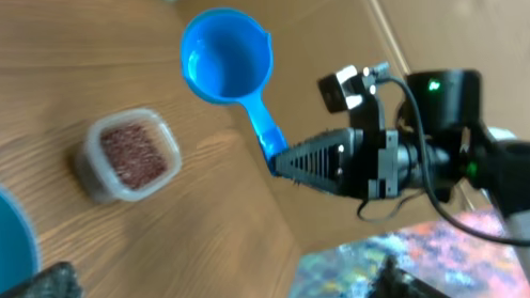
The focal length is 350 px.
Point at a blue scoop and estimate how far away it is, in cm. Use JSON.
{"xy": [227, 55], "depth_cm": 35.9}
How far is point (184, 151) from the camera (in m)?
0.71
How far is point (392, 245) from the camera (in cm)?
89.2
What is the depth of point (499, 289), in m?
0.81
